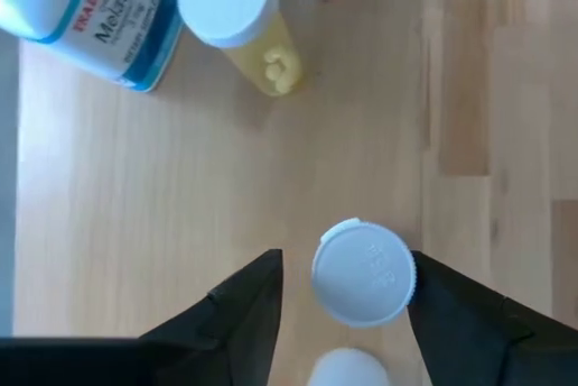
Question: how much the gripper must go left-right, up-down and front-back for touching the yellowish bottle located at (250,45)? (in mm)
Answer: The yellowish bottle located at (250,45) is 40 mm left, 67 mm up and 81 mm forward.

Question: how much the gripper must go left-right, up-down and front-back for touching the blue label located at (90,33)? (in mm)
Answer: The blue label located at (90,33) is 93 mm left, 69 mm up and 47 mm forward.

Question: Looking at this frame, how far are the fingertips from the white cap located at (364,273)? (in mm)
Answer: Close to 24 mm.

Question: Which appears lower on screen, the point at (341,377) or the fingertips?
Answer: The point at (341,377) is lower in the 2D image.

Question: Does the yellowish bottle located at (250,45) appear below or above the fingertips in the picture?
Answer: In the picture, the yellowish bottle located at (250,45) is above the fingertips.

